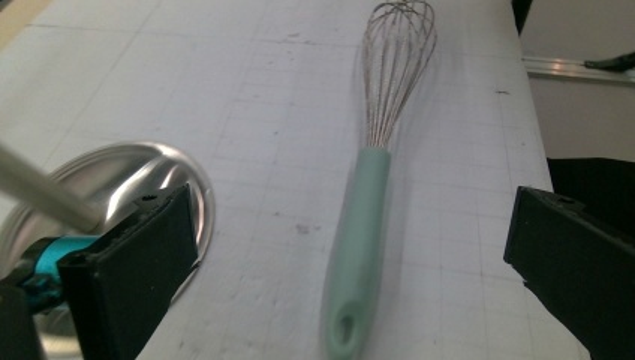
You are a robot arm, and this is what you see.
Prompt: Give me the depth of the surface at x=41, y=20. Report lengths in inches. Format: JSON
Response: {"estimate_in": 13.7}

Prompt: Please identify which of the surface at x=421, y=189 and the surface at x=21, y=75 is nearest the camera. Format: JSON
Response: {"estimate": "surface at x=421, y=189"}

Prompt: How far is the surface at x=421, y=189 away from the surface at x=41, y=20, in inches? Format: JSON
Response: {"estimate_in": 16.8}

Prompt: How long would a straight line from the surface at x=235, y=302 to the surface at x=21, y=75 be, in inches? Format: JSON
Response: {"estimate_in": 12.1}

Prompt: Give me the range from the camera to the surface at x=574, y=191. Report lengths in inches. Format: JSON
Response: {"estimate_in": 12.7}

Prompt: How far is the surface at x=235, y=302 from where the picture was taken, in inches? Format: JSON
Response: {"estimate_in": 7.4}

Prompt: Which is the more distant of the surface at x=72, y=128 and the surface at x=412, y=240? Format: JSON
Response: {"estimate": "surface at x=72, y=128"}

